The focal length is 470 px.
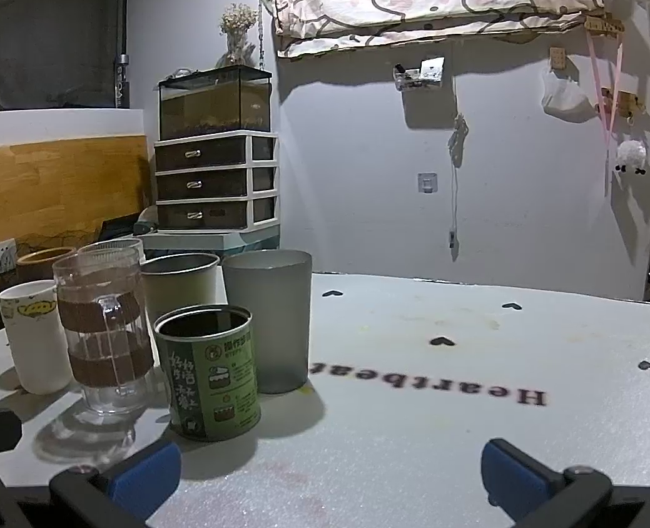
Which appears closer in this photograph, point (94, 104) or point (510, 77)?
point (510, 77)

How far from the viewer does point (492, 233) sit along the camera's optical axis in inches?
48.43

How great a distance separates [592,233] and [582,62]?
1.538ft

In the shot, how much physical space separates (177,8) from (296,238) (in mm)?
966

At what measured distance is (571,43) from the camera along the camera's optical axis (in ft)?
3.342

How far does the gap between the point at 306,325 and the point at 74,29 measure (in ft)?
5.076

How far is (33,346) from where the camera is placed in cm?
35.8

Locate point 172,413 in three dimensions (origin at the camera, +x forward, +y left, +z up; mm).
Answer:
(322, 114, -109)

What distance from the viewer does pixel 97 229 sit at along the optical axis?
1419 millimetres

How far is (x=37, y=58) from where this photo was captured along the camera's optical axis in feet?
3.882

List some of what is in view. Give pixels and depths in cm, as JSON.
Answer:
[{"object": "white table", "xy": [450, 426], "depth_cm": 32.1}, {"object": "grey tumbler", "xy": [269, 320], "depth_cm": 36.8}]

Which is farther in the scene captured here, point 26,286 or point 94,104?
point 94,104

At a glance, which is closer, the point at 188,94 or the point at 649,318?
the point at 649,318

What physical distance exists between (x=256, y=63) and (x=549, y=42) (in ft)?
2.866

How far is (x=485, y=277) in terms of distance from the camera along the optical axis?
1259 mm

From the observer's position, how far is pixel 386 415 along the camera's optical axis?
1.126ft

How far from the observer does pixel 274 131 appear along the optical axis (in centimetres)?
141.8

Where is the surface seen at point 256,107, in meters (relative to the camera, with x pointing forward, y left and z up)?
(1.319, 0.200, 0.466)
